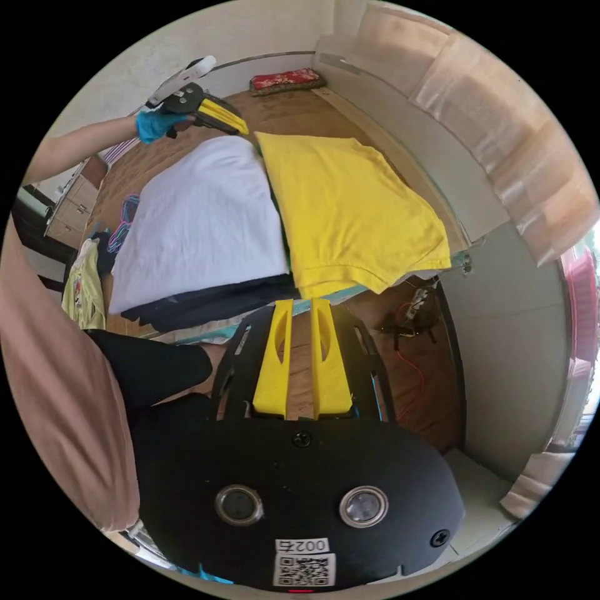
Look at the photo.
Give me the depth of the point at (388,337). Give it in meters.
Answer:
1.048m
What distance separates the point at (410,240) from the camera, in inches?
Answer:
9.3in
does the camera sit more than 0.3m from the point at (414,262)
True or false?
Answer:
false
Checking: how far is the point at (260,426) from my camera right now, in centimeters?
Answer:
4.7cm
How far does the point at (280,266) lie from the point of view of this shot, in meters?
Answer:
0.234m
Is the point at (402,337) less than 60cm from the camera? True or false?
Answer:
false
